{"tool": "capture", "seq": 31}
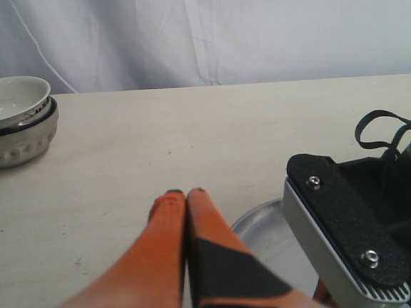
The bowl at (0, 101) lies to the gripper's left.
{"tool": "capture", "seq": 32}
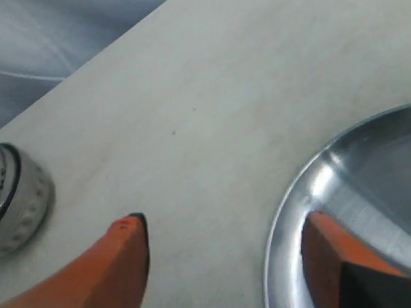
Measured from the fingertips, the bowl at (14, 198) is 32.1 centimetres away.
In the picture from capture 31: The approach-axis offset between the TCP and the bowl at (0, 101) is 36.4 centimetres.
